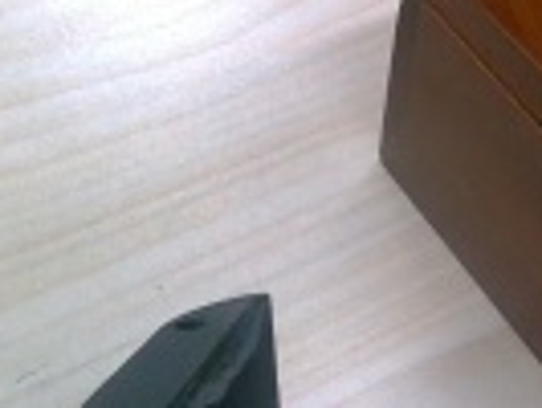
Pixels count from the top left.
Looking at point x=279, y=165 and point x=209, y=344, the one further back is point x=279, y=165.
The camera is separated from point x=271, y=38 by 23.5 centimetres.
Point x=144, y=169 has a depth from the camera of 20.8 centimetres.
Relative to the camera, point x=213, y=51 is deeper than point x=299, y=393 by 5.8 centimetres.
The depth of point x=258, y=369 is 9.1 centimetres.
